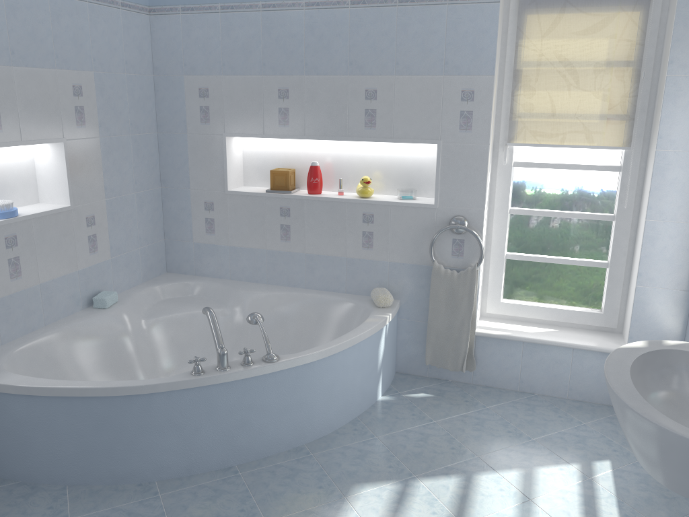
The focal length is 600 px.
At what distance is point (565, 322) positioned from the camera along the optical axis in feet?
10.8

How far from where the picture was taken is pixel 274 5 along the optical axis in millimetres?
3208

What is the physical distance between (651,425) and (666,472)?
142 millimetres

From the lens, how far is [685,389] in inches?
68.7

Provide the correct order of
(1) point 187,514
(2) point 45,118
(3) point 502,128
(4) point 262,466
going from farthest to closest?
(3) point 502,128, (2) point 45,118, (4) point 262,466, (1) point 187,514

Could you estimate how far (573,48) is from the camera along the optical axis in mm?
2950

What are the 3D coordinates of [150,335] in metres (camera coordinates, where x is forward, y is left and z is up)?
(3.27, 1.06, -0.42)

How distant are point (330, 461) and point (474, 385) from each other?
3.56ft

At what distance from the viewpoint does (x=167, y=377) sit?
2.41 m

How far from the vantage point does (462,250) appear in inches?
126

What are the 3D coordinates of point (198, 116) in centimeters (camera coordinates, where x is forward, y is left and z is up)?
(352, 86, 84)

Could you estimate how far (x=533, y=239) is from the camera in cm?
327

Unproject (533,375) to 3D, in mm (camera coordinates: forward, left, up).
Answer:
(3242, -1029, -638)

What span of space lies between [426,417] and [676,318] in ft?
4.35

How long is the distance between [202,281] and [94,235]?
2.38 feet

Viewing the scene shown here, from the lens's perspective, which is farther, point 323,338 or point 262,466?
point 323,338

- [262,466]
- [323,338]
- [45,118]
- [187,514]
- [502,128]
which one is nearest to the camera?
[187,514]

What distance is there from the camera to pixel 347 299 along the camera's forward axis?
341 cm

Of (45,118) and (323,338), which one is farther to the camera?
(323,338)

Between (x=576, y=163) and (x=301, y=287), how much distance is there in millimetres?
1676

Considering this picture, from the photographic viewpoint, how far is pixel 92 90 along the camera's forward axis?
10.1 ft

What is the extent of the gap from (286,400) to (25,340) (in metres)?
1.25

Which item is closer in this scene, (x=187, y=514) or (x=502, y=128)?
(x=187, y=514)
